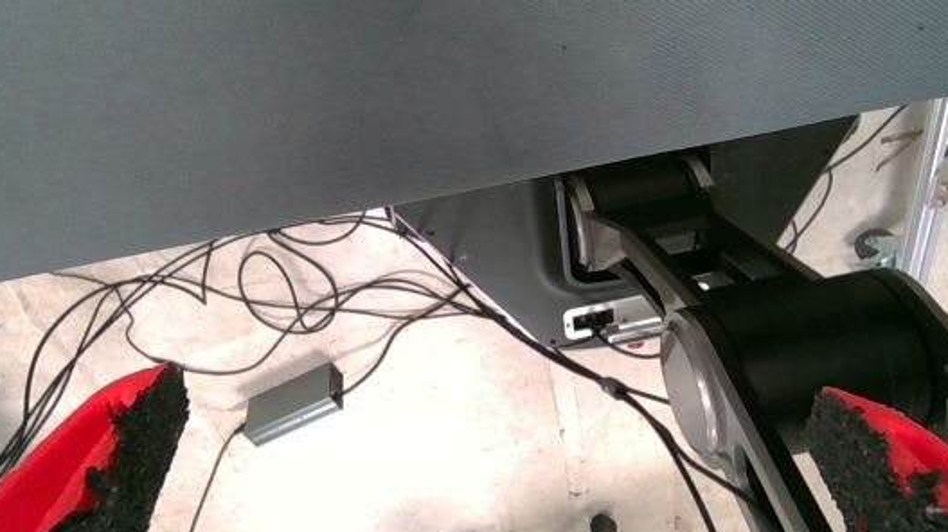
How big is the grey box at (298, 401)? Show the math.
True span ≈ 22.4 cm
Endpoints: (245, 424), (341, 383)
Apparent span = √((341 - 245)² + (424 - 383)²) = 104 px
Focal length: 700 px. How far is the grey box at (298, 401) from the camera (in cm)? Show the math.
Distance = focal length · true span / apparent span = 700 · 22.4 / 104 = 150.8 cm
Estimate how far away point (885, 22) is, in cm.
20.7
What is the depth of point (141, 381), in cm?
8.7
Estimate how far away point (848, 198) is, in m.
1.32
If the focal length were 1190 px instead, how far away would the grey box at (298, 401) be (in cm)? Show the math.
Distance = focal length · true span / apparent span = 1190 · 22.4 / 104 = 256.3 cm
